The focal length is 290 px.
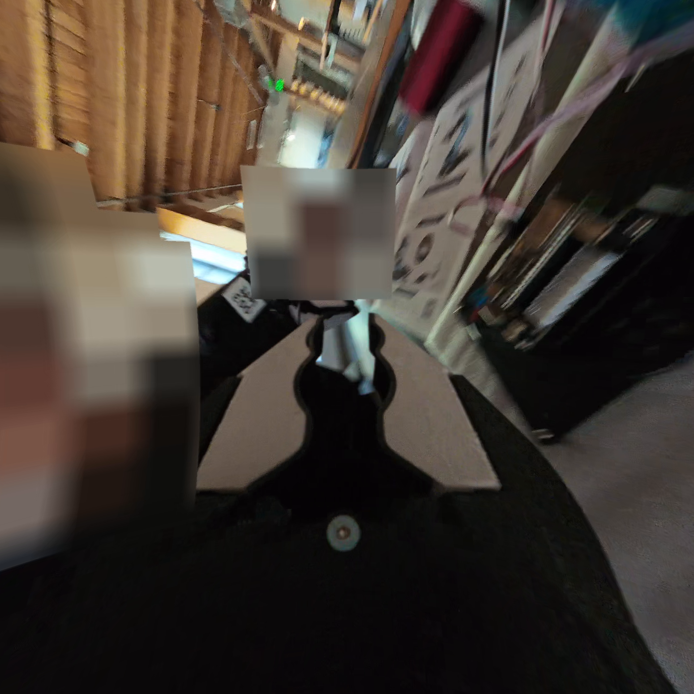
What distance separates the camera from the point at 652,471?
113mm

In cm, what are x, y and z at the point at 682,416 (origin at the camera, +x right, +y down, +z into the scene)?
(12.5, 2.6, 10.8)

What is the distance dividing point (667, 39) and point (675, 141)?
42mm

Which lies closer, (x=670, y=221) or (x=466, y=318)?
(x=670, y=221)

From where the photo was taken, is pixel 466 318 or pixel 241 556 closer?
pixel 241 556

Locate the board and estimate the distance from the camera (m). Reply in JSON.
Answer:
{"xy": [573, 286], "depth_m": 0.130}

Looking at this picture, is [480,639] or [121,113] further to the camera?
[121,113]

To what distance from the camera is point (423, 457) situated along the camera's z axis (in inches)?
2.70

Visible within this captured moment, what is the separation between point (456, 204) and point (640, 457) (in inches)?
10.92

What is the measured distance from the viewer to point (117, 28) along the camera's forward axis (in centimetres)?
310.3

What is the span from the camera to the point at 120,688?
3.7 cm

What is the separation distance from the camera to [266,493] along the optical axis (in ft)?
0.212

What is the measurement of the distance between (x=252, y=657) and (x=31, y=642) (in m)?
0.157

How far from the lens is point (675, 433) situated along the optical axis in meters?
0.109

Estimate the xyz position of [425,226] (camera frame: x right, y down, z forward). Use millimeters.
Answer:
(100, -153, 370)

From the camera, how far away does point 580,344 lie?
142 mm

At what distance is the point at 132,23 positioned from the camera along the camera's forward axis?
11.262ft

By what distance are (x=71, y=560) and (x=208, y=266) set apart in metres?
5.164
